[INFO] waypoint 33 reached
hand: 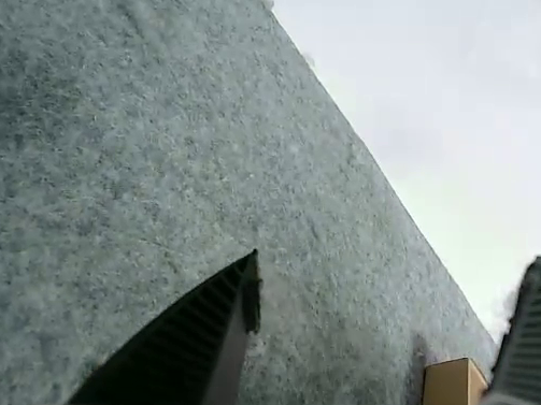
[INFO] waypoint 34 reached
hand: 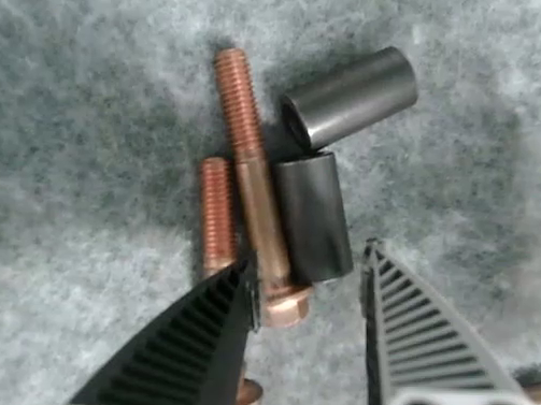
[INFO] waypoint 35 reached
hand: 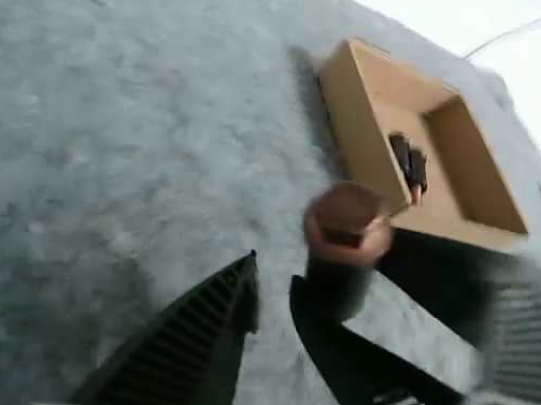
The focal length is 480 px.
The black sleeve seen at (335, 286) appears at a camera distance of eleven centimetres.
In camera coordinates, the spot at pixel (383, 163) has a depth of thirty-one centimetres.
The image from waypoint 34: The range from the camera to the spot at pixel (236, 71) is thirteen centimetres.
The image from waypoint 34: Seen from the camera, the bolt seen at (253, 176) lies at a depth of thirteen centimetres.
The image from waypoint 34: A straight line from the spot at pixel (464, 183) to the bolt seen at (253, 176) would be seven centimetres long.
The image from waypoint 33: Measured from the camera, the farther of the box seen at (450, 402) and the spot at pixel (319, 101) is the spot at pixel (319, 101).
